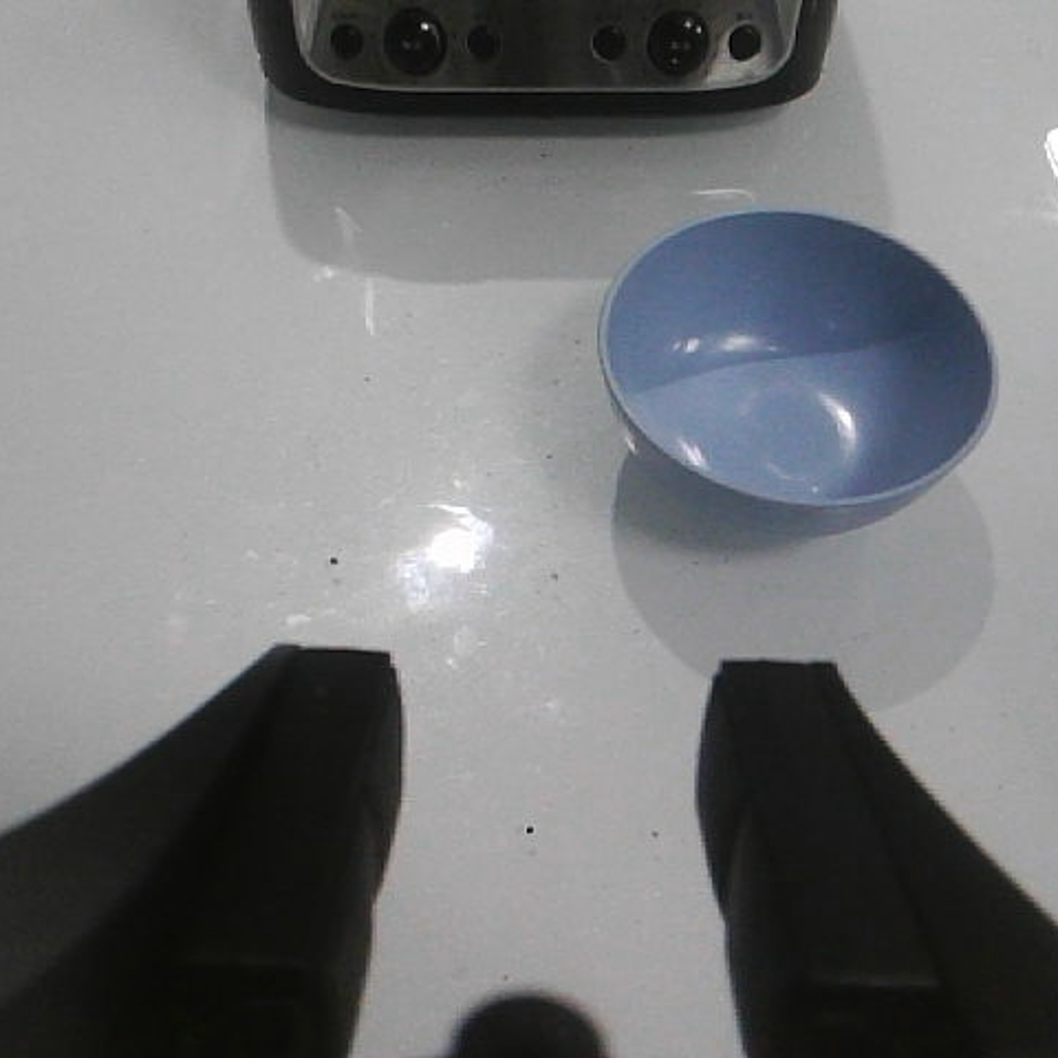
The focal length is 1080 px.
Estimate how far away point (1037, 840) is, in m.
0.328
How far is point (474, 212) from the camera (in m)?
0.479
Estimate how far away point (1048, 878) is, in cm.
32.3
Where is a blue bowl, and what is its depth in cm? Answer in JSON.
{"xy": [794, 362], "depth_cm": 42.4}
